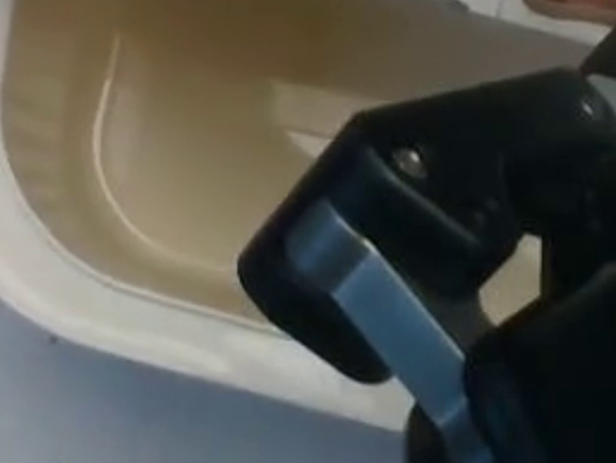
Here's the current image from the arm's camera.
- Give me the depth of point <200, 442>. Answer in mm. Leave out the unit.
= 552
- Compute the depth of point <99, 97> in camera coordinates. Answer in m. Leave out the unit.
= 0.527
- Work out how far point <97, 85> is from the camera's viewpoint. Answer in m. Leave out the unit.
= 0.521
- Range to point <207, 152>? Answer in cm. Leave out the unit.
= 53.3
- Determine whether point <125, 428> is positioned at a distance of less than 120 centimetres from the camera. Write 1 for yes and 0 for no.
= 1
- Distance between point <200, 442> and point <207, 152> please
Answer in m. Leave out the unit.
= 0.110
